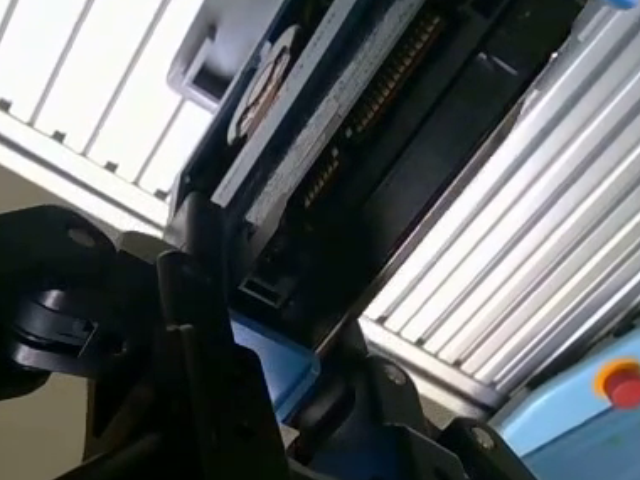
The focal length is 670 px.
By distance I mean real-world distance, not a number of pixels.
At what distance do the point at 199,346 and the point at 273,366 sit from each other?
0.038m

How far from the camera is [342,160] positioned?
12.7 centimetres

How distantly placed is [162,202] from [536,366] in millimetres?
334

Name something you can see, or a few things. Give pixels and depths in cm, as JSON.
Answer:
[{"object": "disk", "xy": [371, 73], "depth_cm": 12.3}]

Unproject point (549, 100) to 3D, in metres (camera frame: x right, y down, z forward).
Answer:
(0.149, -0.091, 0.467)

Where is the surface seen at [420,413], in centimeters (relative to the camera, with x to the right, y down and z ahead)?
(1.7, 3.0, 11.7)

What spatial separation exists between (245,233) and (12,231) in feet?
0.170

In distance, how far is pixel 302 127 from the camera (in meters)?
0.140

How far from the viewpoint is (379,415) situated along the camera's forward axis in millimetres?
110

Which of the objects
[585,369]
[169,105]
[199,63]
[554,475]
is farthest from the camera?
[554,475]

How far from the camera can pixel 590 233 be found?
517mm

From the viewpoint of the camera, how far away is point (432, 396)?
571mm

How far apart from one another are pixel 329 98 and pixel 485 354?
1.509 ft

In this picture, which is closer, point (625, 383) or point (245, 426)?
point (245, 426)

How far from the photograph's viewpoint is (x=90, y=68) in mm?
420

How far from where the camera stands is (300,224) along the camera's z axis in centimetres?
12.9

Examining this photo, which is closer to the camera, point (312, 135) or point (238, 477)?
point (238, 477)

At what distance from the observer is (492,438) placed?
0.117m
